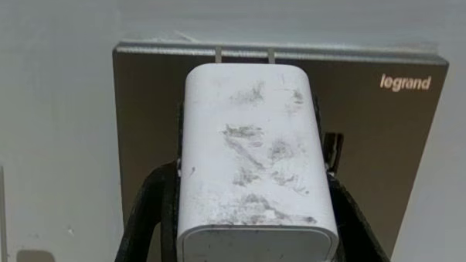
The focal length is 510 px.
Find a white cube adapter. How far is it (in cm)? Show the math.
Location: (257, 233)
Endpoints: (179, 206), (331, 206)
Size in the image = 331 − 179 = 152 px
Real size ≈ 2.8 cm
Depth = focal length × real size / size in the image = 510 × 2.8 / 152 = 9.4 cm
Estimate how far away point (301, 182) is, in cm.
9.6
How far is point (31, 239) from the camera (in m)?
0.174
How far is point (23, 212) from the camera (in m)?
0.168
